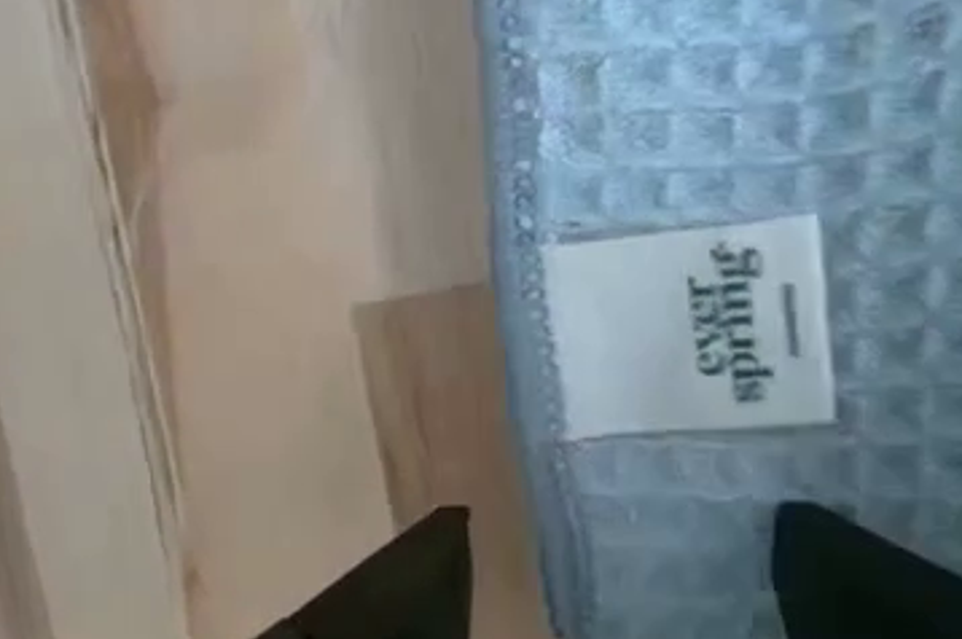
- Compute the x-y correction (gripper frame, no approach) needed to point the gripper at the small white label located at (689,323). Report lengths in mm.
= right 8; up 25
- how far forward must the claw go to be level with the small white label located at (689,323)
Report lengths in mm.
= 10
